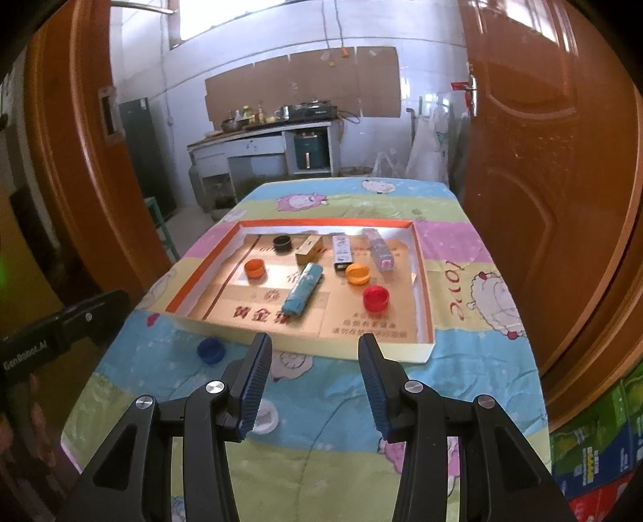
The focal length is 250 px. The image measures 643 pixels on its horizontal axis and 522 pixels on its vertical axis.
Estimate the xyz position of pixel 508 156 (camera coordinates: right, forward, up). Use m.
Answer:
(0.586, 0.525, 0.364)

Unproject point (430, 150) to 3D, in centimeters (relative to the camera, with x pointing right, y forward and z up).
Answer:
(64.9, 119.1, 71.4)

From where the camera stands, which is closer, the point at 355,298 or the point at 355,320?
the point at 355,320

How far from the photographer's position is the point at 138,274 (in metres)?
0.329

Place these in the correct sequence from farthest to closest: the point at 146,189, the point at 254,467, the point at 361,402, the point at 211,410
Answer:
the point at 146,189
the point at 361,402
the point at 254,467
the point at 211,410

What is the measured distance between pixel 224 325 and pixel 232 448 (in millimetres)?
121

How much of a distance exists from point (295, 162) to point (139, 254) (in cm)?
163.3

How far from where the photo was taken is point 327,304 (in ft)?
0.935

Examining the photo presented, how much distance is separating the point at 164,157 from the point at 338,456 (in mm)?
3185

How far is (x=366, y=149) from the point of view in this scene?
6.101 ft

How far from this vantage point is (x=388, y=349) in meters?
0.205

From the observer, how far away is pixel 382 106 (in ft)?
5.362

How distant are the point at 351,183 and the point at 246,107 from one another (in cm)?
189.2

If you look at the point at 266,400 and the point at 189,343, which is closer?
the point at 266,400

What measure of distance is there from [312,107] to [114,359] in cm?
170.8

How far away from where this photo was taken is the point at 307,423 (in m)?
0.182

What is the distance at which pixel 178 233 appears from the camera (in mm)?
2071

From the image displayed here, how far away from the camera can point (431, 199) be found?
50.4 cm

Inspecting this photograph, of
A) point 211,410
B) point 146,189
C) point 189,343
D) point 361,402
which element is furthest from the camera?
point 146,189

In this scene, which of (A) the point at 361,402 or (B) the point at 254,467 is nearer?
(B) the point at 254,467

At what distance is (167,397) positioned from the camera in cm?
20.4

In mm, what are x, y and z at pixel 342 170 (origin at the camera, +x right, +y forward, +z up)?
(204, 1895, 850)

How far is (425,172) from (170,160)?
2663 mm
